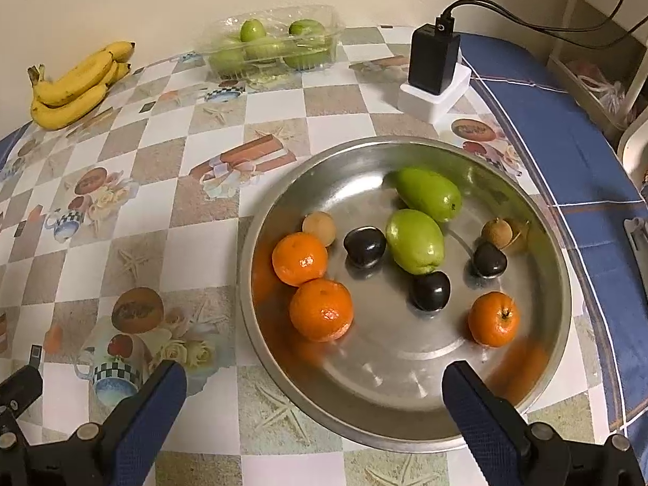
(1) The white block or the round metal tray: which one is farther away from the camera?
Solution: the white block
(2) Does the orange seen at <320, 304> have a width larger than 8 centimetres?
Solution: no
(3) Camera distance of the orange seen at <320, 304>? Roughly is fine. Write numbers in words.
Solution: nineteen centimetres
